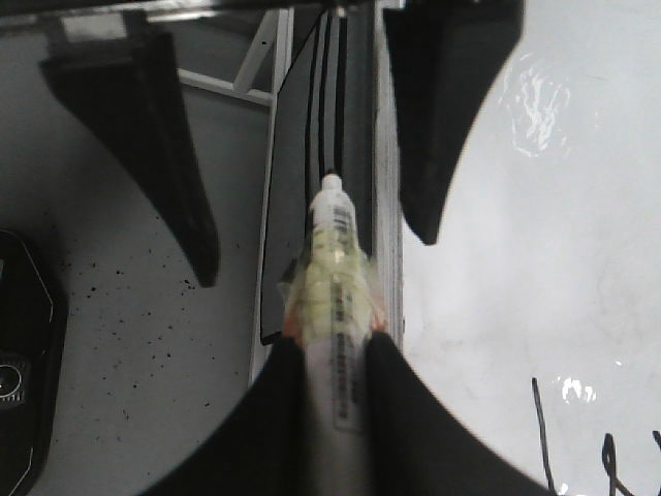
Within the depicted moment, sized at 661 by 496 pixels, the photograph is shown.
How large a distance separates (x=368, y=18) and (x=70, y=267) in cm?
83.7

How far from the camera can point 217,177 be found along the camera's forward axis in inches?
46.84

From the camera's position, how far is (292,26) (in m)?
0.86

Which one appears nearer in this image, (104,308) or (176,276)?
(104,308)

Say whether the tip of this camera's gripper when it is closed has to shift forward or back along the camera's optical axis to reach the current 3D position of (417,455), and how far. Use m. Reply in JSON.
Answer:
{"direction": "back", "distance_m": 0.047}

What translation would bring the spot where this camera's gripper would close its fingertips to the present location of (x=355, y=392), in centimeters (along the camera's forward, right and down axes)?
(-2.2, 0.3, -0.3)

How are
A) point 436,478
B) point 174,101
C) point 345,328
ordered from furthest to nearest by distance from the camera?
1. point 174,101
2. point 345,328
3. point 436,478

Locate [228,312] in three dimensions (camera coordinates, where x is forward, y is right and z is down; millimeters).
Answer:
(1115, -233, 166)

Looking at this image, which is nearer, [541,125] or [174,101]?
[174,101]

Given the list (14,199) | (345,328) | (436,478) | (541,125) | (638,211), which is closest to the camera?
(436,478)

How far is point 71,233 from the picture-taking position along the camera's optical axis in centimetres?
103.7

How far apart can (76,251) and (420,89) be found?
1.05m

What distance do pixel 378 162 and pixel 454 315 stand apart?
12.0 centimetres

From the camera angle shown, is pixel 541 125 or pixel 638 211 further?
pixel 541 125

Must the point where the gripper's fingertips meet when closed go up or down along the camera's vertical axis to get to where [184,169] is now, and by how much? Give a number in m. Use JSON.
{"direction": "up", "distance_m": 0.049}

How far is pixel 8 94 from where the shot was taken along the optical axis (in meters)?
1.06

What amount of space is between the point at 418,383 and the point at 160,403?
1.04 m

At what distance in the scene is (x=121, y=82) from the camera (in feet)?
0.36

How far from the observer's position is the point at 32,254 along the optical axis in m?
0.92

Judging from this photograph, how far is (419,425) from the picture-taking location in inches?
3.07

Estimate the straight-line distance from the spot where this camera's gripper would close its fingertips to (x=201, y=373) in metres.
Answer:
1.01

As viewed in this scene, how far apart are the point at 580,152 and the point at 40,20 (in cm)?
28.2

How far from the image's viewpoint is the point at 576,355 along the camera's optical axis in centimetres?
27.2

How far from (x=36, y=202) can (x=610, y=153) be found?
1056 mm

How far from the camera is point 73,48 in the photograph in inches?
4.10

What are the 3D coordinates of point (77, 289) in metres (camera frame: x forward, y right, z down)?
(1.012, -0.509, 0.104)

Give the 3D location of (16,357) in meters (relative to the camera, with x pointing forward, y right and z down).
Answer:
(0.788, -0.492, 0.185)
